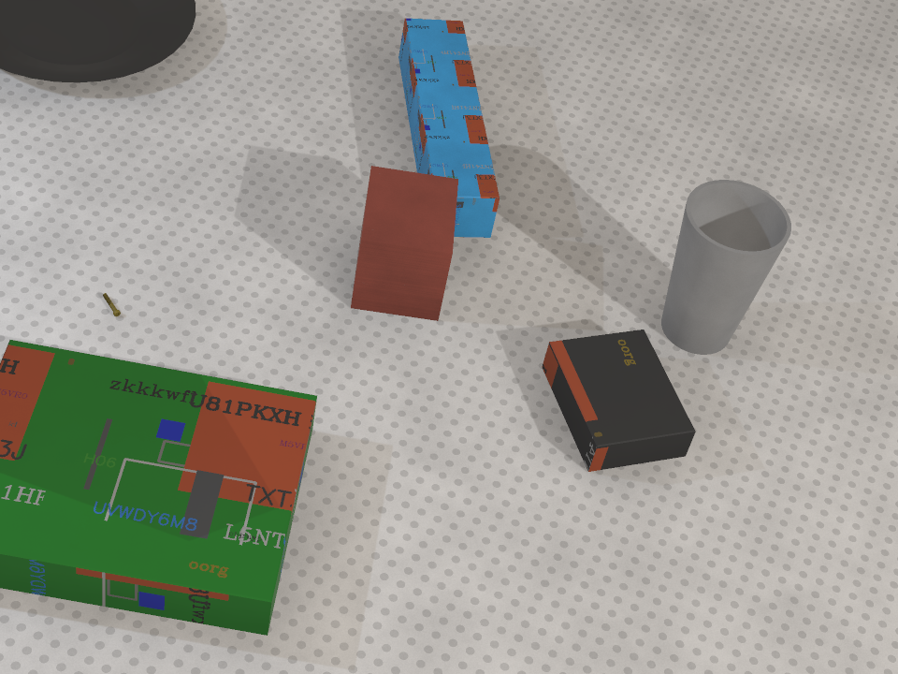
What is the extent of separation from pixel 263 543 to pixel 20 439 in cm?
15.6

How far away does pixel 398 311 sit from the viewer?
110.0 centimetres

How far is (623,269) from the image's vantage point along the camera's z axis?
1167 mm

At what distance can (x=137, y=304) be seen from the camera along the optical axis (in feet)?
3.52

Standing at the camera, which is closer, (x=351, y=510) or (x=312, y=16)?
(x=351, y=510)

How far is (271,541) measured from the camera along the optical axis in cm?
92.0

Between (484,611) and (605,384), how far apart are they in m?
0.18

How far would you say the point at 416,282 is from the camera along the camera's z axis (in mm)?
1079

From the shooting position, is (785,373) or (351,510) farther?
(785,373)

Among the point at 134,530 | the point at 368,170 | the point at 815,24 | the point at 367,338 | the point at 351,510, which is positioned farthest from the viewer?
the point at 815,24

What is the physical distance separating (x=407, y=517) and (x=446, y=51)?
0.42 metres

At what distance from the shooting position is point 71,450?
0.94m

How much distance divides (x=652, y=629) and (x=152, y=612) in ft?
0.96

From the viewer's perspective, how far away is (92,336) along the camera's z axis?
1049 mm

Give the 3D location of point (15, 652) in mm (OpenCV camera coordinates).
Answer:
(-237, 173, 888)

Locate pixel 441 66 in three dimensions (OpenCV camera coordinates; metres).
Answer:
(-0.006, -0.204, 1.229)

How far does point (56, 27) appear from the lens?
1249 mm
